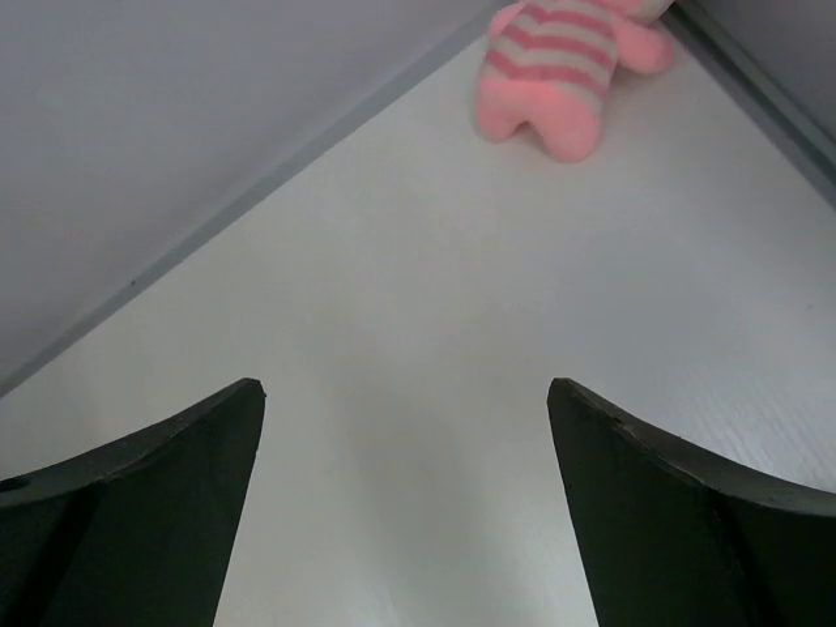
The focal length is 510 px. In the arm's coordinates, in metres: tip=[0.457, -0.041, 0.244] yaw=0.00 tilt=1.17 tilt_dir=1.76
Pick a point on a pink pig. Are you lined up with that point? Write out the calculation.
Pink pig: pixel (555, 51)
Spot straight below the gripper: (539, 425)
Offset right in the image: about 0.037 m
Offset up in the image: about 0.224 m
Image right, in the arm's axes = (cos(yaw), sin(yaw)) = (cos(0.00), sin(0.00)) = (1.000, 0.000)
Image up, in the arm's axes = (-sin(yaw), cos(yaw)) = (0.000, 1.000)
Move = offset right * image right + offset up * image up = 0.037 * (1.000, 0.000) + 0.224 * (0.000, 1.000) = (0.037, 0.224) m
New position = tip + move = (0.457, -0.041) + (0.037, 0.224) = (0.494, 0.183) m
Length of the move = sqrt(0.037^2 + 0.224^2) = 0.227 m
Lined up (within 0.02 m)? 0.227 >= 0.02, so no
